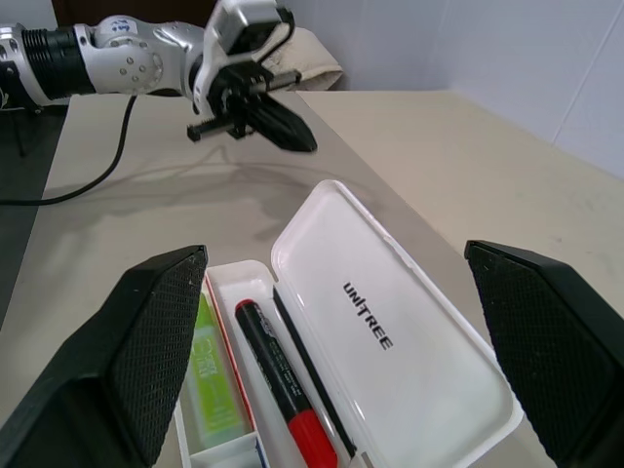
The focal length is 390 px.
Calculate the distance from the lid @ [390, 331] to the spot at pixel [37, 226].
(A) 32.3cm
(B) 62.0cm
(A)

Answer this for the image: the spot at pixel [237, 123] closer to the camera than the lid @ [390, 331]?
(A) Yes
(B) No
(B)

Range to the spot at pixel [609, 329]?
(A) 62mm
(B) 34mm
(A)

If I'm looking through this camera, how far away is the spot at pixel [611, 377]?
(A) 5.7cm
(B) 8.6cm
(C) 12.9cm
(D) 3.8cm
(A)

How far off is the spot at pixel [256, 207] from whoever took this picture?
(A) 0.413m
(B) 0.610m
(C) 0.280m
(A)

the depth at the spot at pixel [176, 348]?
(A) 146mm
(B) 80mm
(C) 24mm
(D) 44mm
(B)

